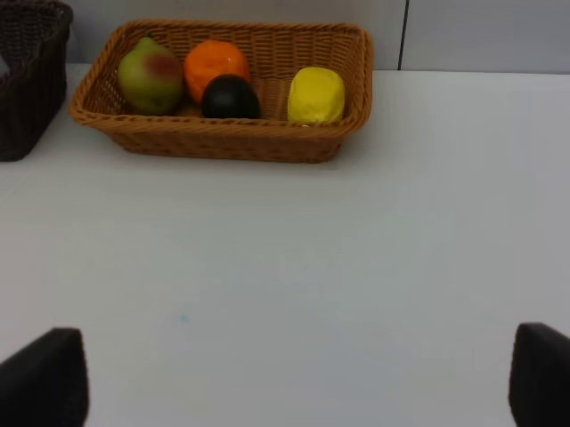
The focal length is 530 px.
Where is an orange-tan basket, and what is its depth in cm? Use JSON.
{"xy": [223, 138], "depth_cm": 51.3}
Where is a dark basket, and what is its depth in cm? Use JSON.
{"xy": [31, 80], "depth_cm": 54.0}
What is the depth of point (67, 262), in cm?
48.0
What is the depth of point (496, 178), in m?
0.525
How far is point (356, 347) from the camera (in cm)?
40.9
